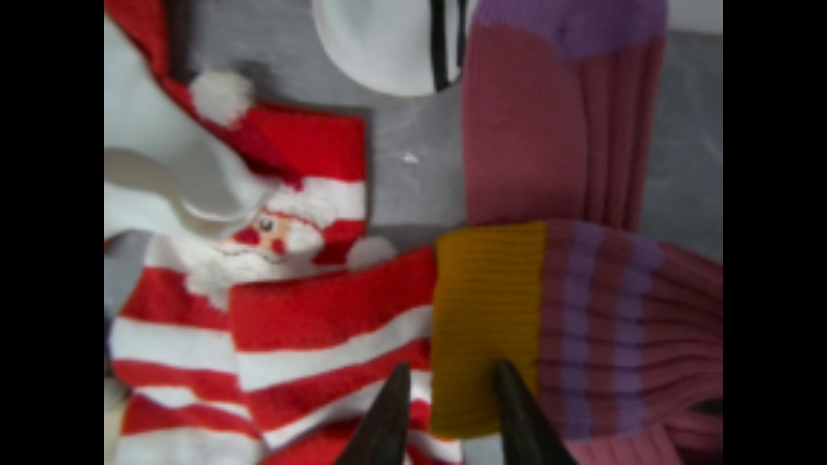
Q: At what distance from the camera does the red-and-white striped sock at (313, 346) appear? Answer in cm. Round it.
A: 10
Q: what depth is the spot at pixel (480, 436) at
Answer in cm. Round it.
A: 8
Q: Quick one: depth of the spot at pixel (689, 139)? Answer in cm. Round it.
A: 9
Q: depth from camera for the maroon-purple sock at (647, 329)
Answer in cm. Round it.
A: 9
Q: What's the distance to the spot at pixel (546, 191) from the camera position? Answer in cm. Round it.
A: 9
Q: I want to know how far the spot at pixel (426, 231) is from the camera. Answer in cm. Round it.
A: 11
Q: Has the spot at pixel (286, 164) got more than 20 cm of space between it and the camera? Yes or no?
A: no
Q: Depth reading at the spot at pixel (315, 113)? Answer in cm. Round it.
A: 10
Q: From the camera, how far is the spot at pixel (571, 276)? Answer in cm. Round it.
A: 8
